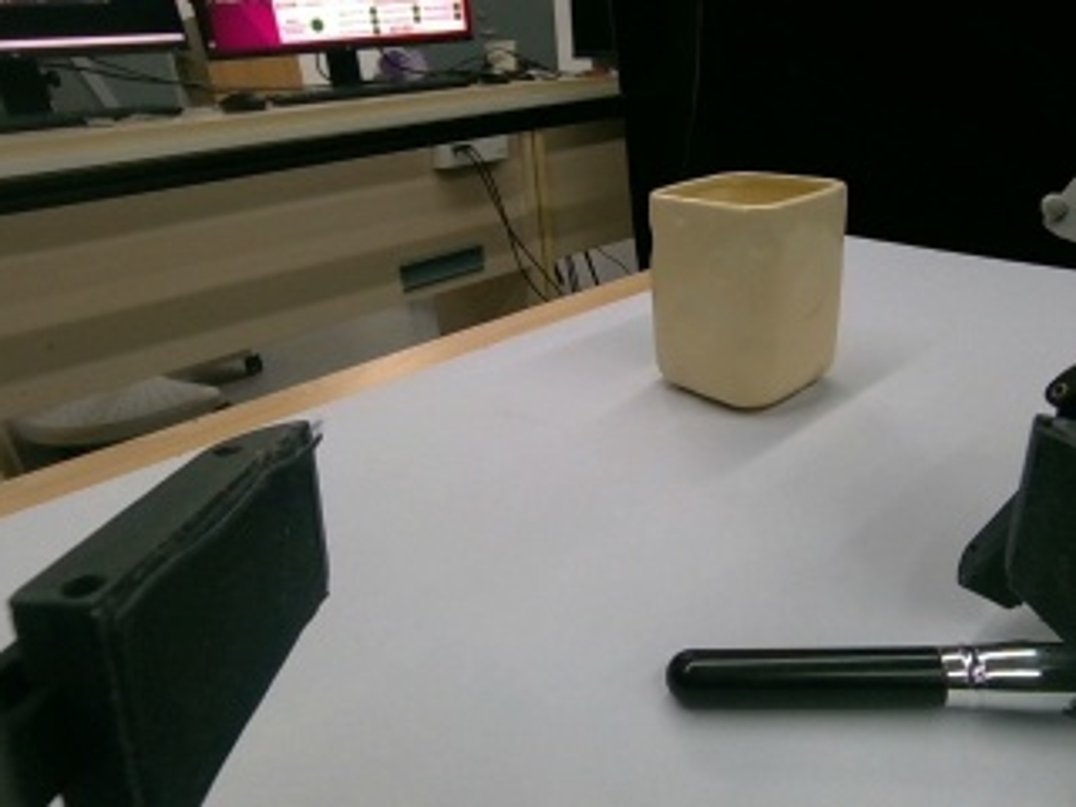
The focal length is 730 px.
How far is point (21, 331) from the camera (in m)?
1.199
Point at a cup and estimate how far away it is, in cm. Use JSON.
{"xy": [748, 226], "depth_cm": 34.4}
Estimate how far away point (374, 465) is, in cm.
37.4
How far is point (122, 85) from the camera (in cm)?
176.3
